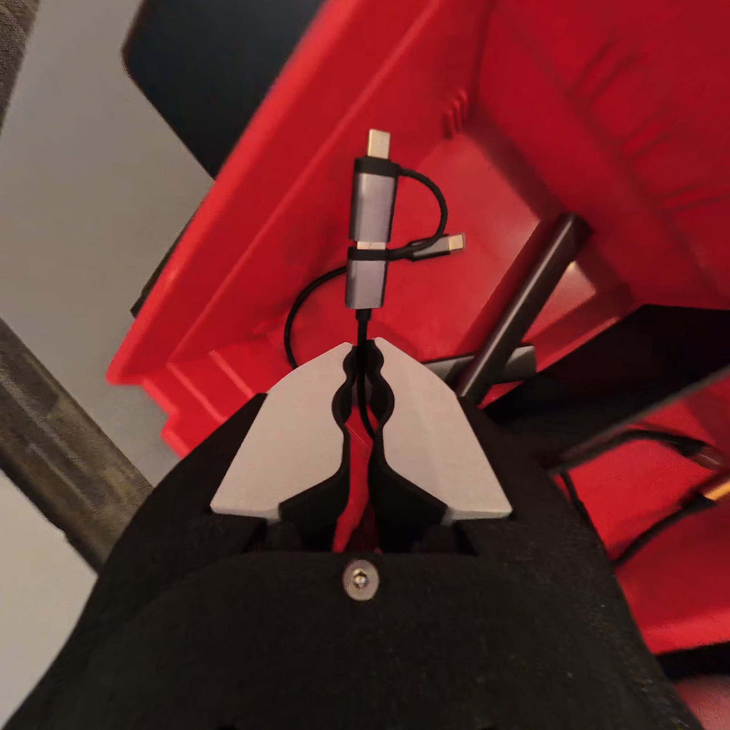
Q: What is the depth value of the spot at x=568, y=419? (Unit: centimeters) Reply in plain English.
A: Its depth is about 12.6 cm.
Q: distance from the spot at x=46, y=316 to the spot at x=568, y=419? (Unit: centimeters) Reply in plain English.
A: Straight line: 41.9 cm.
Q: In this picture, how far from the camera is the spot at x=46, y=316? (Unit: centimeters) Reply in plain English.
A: 28.6 cm or so.
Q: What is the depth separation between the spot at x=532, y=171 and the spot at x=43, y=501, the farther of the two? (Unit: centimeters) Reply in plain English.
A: It's 169.5 cm deeper.
